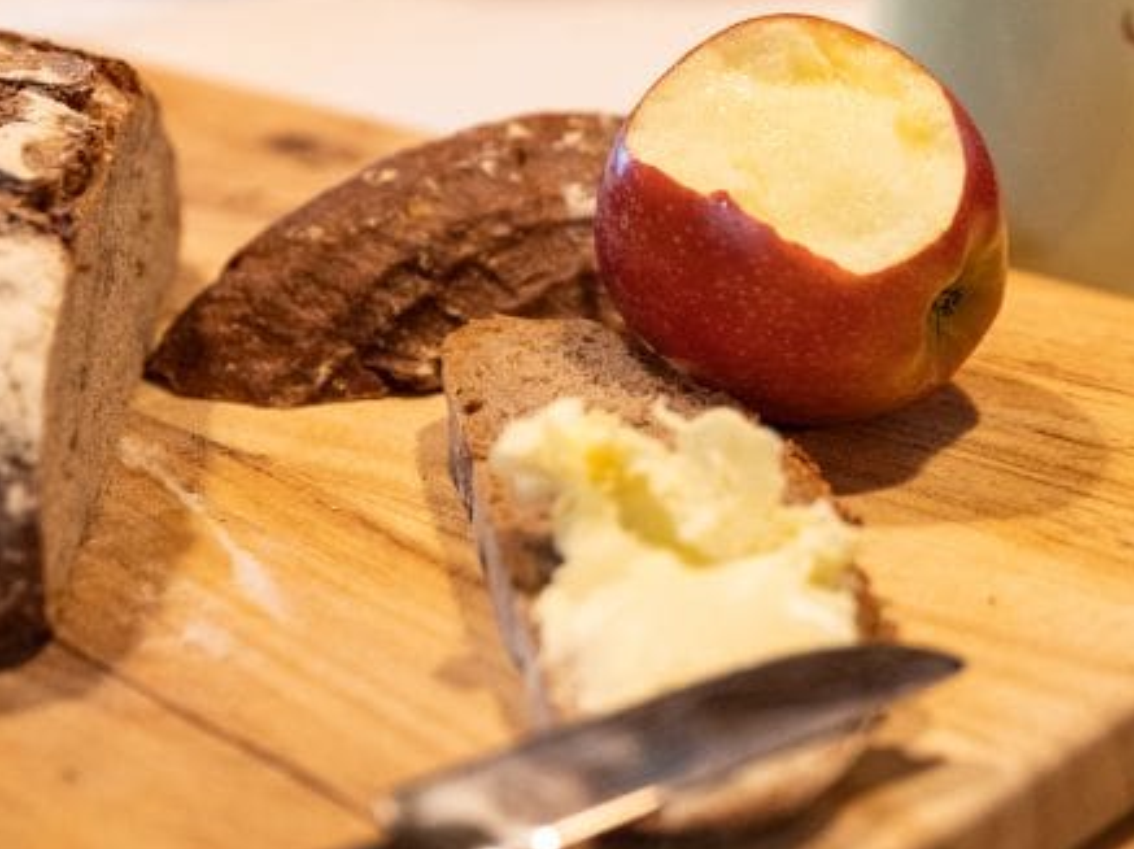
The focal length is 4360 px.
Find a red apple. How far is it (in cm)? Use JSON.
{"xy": [803, 221], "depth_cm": 83.5}
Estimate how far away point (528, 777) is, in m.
0.69
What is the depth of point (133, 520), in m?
0.82
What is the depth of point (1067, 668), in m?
0.76
